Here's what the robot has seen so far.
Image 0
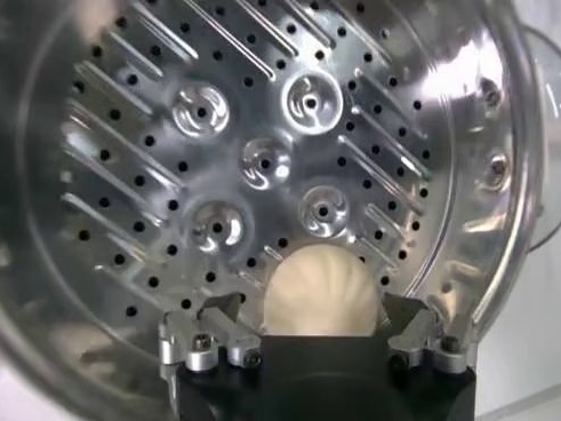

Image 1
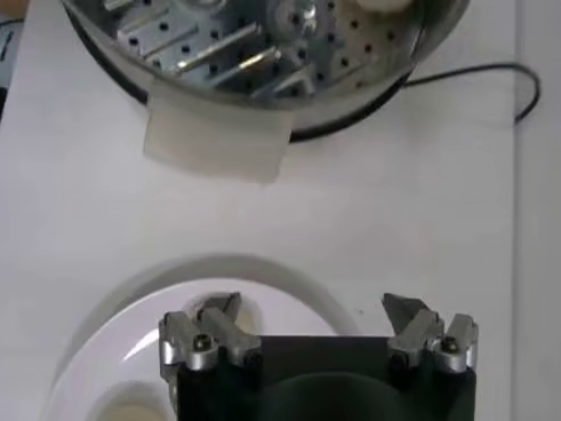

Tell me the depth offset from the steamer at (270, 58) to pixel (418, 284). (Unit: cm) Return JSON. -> {"result_cm": 13.8}
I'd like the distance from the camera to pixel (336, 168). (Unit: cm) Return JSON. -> {"result_cm": 43.3}
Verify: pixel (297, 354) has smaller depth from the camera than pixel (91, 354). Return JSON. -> {"result": true}
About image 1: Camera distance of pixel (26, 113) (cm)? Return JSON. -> {"result_cm": 39.9}
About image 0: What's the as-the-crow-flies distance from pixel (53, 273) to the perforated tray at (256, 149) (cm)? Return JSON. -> {"result_cm": 14.0}
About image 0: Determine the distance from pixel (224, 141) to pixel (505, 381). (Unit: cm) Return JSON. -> {"result_cm": 47.8}
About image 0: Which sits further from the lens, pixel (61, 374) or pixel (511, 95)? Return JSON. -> {"result": "pixel (511, 95)"}
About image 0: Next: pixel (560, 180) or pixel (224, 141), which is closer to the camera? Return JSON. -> {"result": "pixel (224, 141)"}
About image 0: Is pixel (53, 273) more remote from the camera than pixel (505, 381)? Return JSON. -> {"result": false}
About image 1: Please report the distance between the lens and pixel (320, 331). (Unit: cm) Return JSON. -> {"result_cm": 38.8}
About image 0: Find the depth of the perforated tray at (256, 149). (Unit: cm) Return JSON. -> {"result_cm": 24.2}
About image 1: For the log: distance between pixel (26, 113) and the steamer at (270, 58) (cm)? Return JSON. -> {"result_cm": 28.1}
